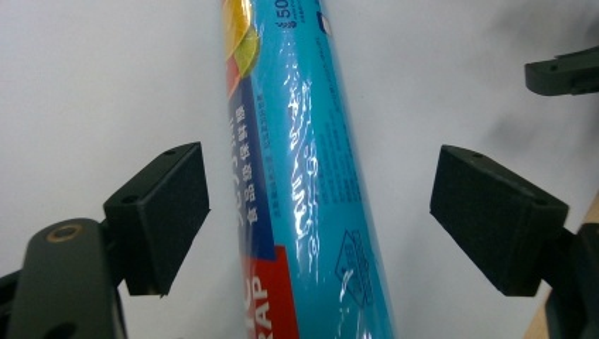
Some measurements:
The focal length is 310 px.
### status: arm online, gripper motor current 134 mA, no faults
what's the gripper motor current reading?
The gripper motor current is 134 mA.

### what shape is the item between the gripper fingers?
a long cylinder

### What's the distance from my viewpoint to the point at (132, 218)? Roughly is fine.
approx. 7 cm

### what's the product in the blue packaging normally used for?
It's cling wrap, normally used to cover food and keep it fresh.

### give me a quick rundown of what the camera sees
A long, shiny blue packaged roll of food wrap lies on a plain white or light grey surface, between two black gripper fingers. The packaging has dark blue and red patches with printed text. Another dark piece pokes in at the upper right, and there's a bit of tan at the lower right edge.

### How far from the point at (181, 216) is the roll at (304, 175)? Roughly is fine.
approx. 5 cm

